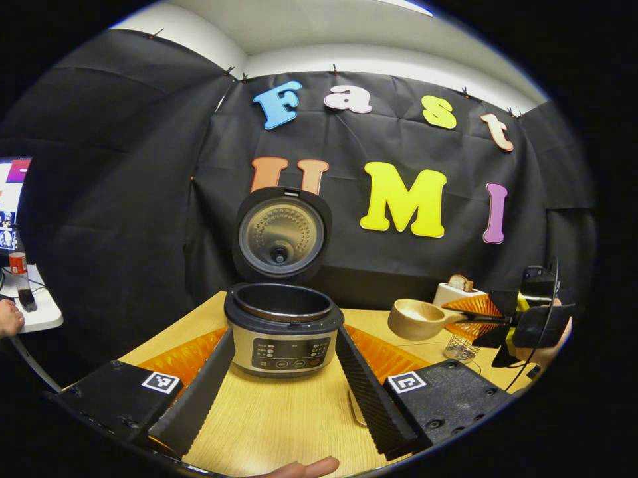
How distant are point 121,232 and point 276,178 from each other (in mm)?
662

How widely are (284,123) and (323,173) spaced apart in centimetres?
34.3

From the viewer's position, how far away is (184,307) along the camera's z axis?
2.487 ft

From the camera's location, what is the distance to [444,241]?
2.305 feet

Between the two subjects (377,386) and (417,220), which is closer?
(377,386)

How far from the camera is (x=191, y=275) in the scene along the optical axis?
763mm

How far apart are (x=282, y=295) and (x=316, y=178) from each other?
0.53m

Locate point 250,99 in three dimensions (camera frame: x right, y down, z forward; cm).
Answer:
(-32.3, -82.6, 82.4)

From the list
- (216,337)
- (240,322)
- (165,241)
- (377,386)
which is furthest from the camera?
(165,241)

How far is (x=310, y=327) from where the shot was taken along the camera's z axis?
29.1 centimetres

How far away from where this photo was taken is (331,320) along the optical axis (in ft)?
1.05

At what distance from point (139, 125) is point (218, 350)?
3.124ft

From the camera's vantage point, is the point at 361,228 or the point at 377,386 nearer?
the point at 377,386

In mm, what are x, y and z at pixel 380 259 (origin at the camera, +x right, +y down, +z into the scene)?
(226, 85, 744)

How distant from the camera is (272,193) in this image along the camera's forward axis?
1.332ft

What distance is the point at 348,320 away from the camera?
645 mm

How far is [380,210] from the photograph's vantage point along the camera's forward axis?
740 millimetres

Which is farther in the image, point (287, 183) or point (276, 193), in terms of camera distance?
point (287, 183)

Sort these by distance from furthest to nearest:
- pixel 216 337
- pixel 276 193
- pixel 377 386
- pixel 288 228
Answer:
pixel 288 228
pixel 276 193
pixel 216 337
pixel 377 386

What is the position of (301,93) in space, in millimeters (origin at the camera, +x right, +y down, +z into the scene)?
(-54, -804, 797)

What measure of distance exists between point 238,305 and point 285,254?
7.48 inches

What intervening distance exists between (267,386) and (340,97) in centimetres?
115.5

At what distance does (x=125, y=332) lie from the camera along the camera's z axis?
1.639 ft
